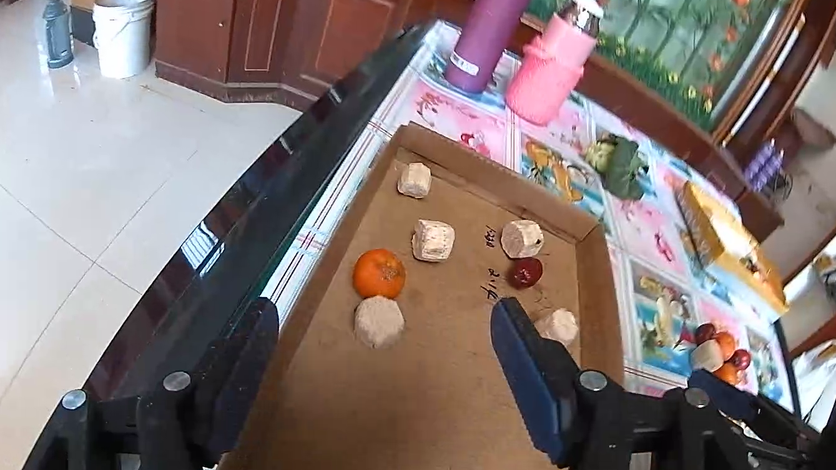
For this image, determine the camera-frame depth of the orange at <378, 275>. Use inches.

around 8.6 in

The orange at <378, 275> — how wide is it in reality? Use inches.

around 1.2 in

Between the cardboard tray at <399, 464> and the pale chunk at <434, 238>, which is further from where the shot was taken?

the pale chunk

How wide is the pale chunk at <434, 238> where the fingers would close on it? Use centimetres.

around 2.8 cm

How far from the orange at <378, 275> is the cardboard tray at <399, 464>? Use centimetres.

around 10.8 cm

